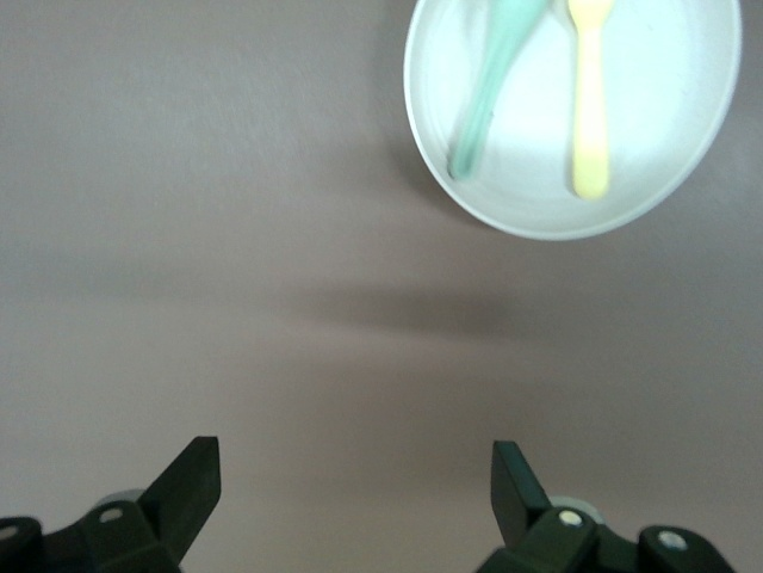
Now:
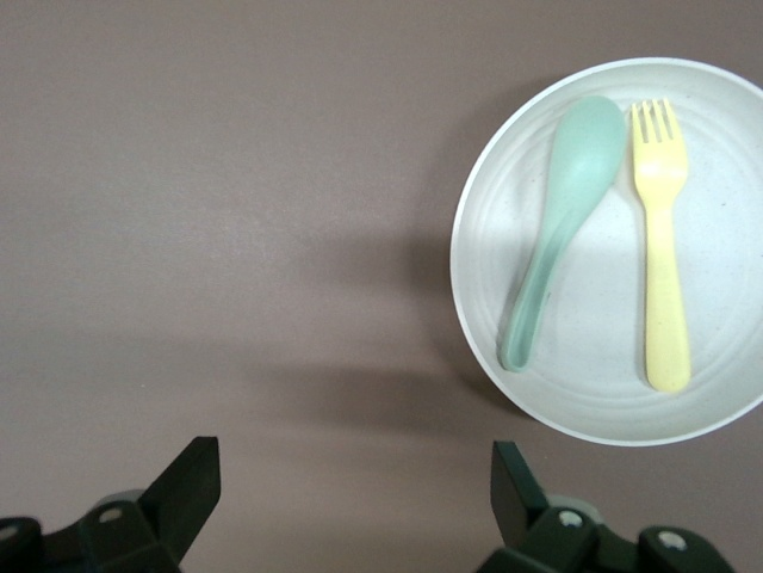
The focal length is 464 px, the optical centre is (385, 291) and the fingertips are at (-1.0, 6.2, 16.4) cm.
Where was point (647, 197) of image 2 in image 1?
[579, 18]
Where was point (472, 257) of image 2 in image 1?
[425, 80]
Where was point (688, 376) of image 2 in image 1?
[606, 185]
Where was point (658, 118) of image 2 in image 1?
out of view
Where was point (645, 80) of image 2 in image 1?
out of view
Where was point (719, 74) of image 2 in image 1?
out of view
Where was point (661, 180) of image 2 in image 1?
[590, 2]
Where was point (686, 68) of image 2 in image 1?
out of view
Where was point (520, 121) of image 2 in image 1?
out of view
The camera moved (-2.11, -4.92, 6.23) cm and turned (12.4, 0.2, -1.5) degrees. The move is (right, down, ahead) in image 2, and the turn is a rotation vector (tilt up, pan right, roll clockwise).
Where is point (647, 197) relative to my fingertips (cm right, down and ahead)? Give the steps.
Same point in image 1: (579, 18)
Lens distortion: small
With the camera's turn undone = (579, 18) rotated by (-12.4, -0.2, 1.5) degrees = (564, 144)
Parallax in x = 564 - 647 = -83 px
Pixels from centre = 564 - 385 = 179 px
Depth = (focal length * move right - pixels from centre * move ahead) / parallax = (464 * (-2.11) - 179 * 6.23) / (-83) = (-979.04 - 1115.17) / (-83) = -2094.21 / (-83) = 25.2 cm
Right of the camera: about 14.4 cm
Down from the camera: about -5.2 cm
From the fingertips = (right, down, depth) - fingertips = (14.4, -5.2, 25.2) - (-1.0, 6.2, 16.4) = (15.4, -11.4, 8.8) cm
If I closed now, would that point be between the fingertips? no
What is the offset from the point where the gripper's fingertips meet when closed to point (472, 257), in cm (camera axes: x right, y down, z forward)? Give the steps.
Same point in image 1: (425, 80)
Lens distortion: small
With the camera's turn undone = (425, 80) rotated by (-12.4, -0.2, 1.5) degrees = (425, 193)
Parallax in y = 193 - 257 = -64 px
Pixels from centre = 193 - 291 = -98 px
Depth = (focal length * move down - pixels from centre * move ahead) / parallax = (464 * (-4.92) - (-98) * 6.23) / (-64) = (-2282.88 - (-610.54)) / (-64) = -1672.34 / (-64) = 26.1 cm
Right of the camera = (x - centre x) * depth / focal length = (472 - 385) * 26.1 / 464 = 4.9 cm
Down from the camera = (y - centre y) * depth / focal length = (257 - 291) * 26.1 / 464 = -1.9 cm
From the fingertips = (right, down, depth) - fingertips = (4.9, -1.9, 26.1) - (-1.0, 6.2, 16.4) = (5.9, -8.1, 9.7) cm
If I closed now, would that point be between the fingertips? no
